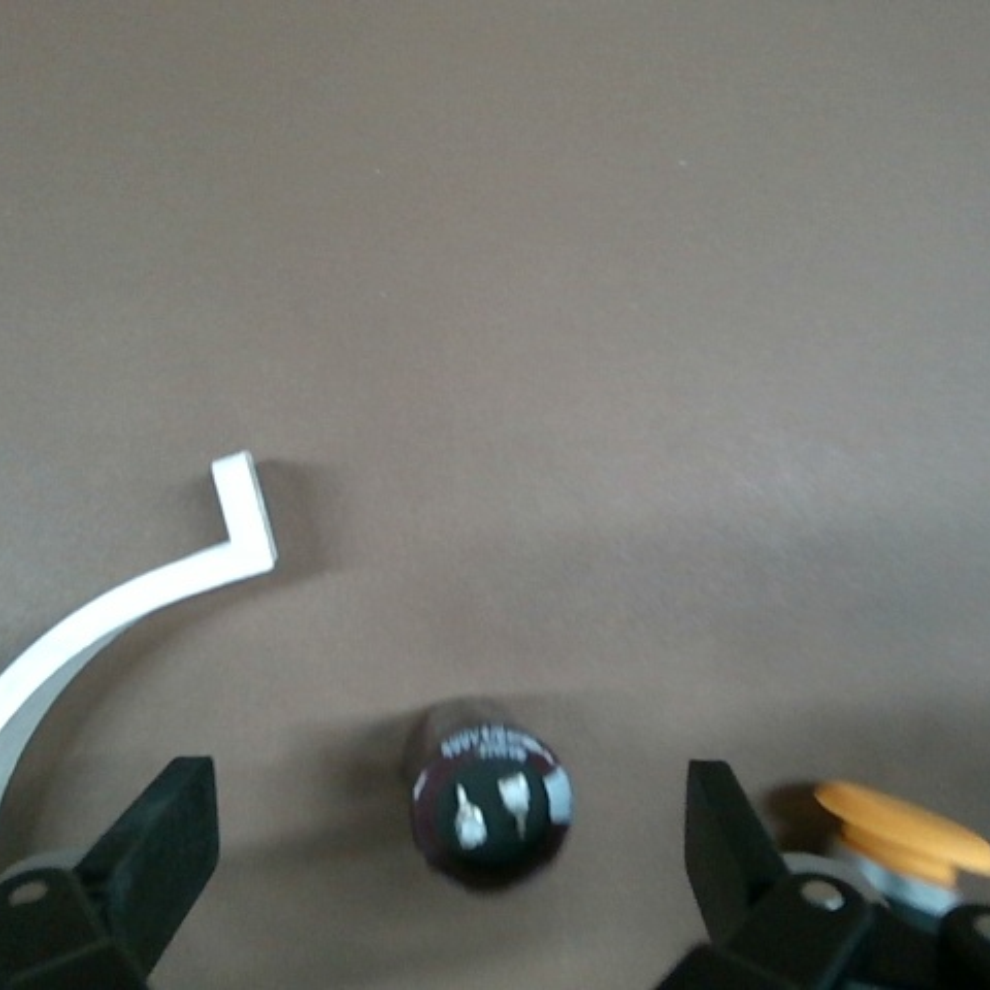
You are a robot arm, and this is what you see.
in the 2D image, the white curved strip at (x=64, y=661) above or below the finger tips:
above
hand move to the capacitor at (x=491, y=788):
0.9 cm right / 1.6 cm up / 2.6 cm back
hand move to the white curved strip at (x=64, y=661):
7.7 cm left / 3.1 cm up / 0.4 cm back
